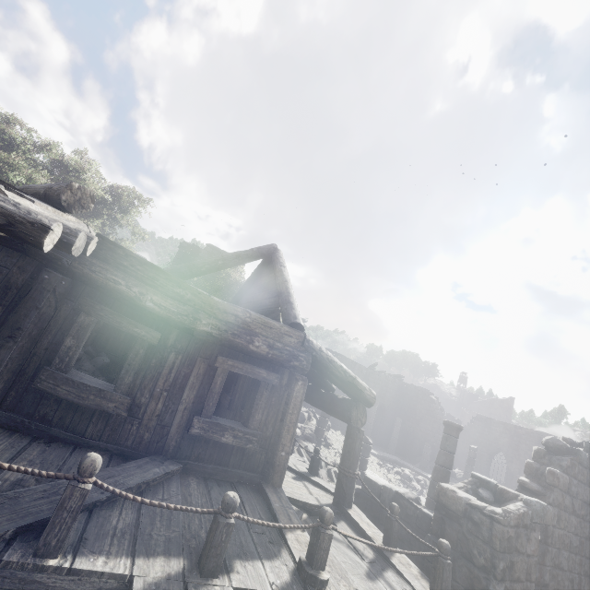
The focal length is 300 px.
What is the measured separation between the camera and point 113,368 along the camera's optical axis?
11.9 m

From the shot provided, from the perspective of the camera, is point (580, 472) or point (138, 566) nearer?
point (138, 566)

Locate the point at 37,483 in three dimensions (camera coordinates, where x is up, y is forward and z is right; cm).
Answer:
(-214, 335, -292)

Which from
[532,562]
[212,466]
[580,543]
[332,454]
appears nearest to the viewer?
[212,466]

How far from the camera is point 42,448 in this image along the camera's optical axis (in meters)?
4.05

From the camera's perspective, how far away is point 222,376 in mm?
5516

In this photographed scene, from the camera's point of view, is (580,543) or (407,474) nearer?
(580,543)

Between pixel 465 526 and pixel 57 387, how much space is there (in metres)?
7.83

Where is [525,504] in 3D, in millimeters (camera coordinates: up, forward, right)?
(-4263, 5996, 4675)

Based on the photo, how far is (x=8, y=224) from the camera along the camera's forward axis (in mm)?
2611

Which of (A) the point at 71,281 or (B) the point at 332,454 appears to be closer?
(A) the point at 71,281

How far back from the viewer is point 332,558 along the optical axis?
4.70 meters

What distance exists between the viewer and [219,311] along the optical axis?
5.70m

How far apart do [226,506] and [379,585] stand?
3.08 metres

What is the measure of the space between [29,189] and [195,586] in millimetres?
6040

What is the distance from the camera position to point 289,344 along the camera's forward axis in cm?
626

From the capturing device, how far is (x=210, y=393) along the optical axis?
539 cm

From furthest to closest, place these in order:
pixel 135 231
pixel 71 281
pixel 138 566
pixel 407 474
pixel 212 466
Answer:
pixel 135 231 > pixel 407 474 > pixel 212 466 > pixel 71 281 > pixel 138 566

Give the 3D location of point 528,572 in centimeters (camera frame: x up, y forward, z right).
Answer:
(-531, 566, 448)

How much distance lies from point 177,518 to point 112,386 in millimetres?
2420

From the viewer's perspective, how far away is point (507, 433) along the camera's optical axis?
30828 millimetres

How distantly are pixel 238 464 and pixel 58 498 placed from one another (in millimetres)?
3001

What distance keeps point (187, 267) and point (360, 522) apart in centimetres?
713
